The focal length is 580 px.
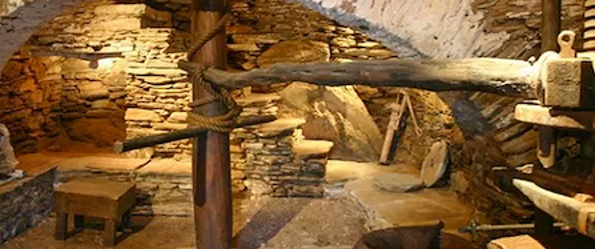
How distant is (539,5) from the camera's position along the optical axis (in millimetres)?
2593

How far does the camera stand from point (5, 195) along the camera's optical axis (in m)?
5.19

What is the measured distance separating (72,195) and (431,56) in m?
4.00

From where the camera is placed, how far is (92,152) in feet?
25.5

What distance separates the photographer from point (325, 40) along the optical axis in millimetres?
7243

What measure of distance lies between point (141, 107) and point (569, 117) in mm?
6058

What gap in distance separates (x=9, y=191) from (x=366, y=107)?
15.3 ft

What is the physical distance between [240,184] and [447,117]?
2.50 meters

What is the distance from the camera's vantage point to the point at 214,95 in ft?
14.1

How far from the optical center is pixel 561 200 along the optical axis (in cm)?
145

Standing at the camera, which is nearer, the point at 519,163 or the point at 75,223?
the point at 519,163

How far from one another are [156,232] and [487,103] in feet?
12.9

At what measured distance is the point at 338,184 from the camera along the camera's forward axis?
22.1 ft

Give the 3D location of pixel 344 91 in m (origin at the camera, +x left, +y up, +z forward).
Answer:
(-0.61, 0.44, 7.65)

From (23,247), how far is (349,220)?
3.10 meters

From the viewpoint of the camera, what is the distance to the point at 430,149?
693cm

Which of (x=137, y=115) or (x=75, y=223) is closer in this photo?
(x=75, y=223)

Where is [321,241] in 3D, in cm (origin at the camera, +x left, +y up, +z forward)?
(-22, -107, 541)

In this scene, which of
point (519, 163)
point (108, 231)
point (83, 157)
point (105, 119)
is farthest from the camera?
point (105, 119)

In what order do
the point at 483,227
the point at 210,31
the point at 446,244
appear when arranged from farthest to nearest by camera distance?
the point at 210,31 > the point at 446,244 > the point at 483,227

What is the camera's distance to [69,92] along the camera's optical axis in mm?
8083

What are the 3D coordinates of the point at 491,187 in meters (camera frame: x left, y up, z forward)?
(-1.15, -0.37, 3.53)

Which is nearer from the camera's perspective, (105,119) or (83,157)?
(83,157)
